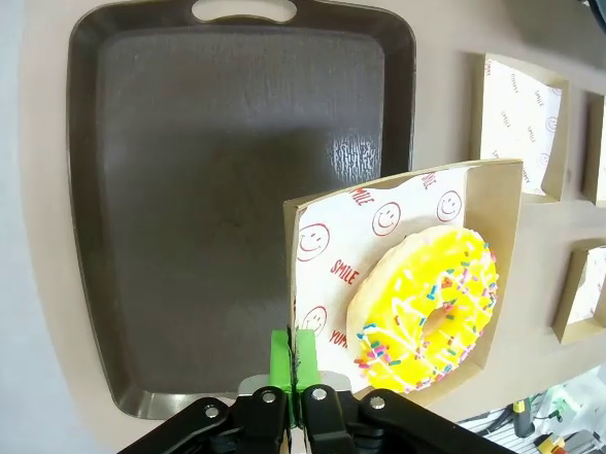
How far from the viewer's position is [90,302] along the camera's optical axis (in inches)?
11.92

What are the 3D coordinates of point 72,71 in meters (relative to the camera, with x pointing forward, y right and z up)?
(0.241, -0.184, 0.126)

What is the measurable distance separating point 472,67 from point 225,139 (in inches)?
10.03

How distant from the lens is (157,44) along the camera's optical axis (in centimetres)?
27.1

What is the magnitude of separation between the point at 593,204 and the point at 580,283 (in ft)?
0.393

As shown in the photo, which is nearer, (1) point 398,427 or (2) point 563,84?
(1) point 398,427

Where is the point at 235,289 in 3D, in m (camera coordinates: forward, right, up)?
(0.338, -0.062, -0.058)

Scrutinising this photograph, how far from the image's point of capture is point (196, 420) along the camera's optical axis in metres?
0.085

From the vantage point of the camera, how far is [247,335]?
35.3 centimetres

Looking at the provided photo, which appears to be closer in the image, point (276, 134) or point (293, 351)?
point (293, 351)

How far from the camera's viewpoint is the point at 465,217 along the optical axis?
0.187m

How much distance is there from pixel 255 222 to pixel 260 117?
0.299 ft

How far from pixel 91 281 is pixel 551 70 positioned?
546mm

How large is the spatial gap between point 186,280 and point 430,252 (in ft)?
0.768

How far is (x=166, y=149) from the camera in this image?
0.295 metres

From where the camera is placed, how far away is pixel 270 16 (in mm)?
283

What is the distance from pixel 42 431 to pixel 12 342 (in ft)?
0.453

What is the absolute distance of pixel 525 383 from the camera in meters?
0.475

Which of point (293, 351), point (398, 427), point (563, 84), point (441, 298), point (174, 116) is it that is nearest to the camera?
point (398, 427)

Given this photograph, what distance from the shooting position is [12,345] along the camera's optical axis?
0.997 ft

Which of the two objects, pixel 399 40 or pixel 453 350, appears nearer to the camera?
pixel 453 350

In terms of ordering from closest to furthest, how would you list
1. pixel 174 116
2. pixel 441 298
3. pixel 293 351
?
pixel 293 351, pixel 441 298, pixel 174 116

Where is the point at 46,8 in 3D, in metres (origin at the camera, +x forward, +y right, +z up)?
(0.237, -0.229, 0.198)
